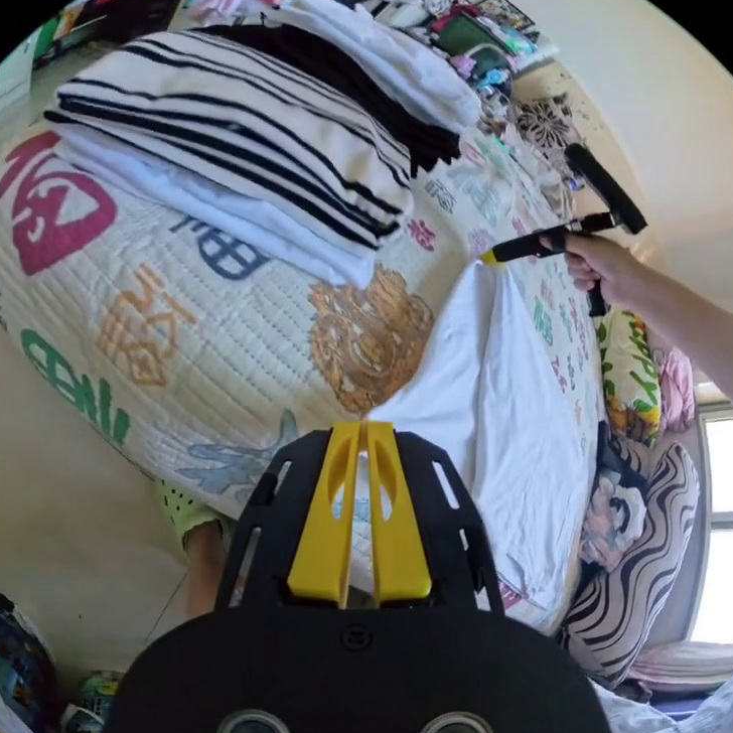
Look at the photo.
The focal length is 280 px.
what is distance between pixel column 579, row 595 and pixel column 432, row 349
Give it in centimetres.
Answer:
It comes to 98.4 cm.
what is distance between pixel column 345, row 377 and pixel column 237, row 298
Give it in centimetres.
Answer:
It comes to 10.3 cm.
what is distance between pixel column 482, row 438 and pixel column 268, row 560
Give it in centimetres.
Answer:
It comes to 32.4 cm.
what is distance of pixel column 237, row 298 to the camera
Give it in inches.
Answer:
Pixel column 237, row 298 sits about 7.3 in away.
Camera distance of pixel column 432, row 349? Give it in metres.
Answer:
Maybe 0.310 m.
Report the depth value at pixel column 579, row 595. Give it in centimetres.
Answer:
The depth is 55.0 cm.
